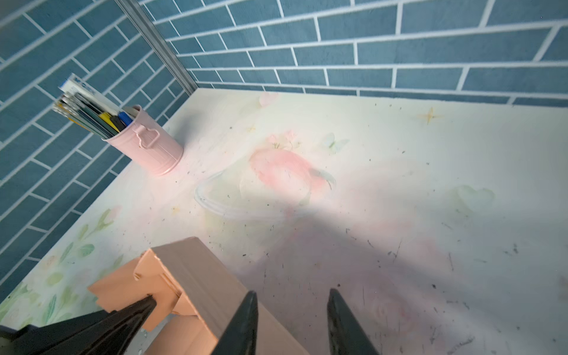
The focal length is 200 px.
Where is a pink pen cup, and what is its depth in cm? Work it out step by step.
Position in the image: (144, 142)
Opposite edges: (132, 160), (161, 127)
Span in the image = √((161 - 132)² + (160 - 127)²) = 44 px
Real span ≈ 8.9 cm
Depth = focal length · real span / span in the image = 200 · 8.9 / 44 = 40.5 cm
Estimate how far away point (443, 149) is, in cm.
27.8
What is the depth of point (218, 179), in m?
0.399
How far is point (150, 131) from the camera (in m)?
0.414
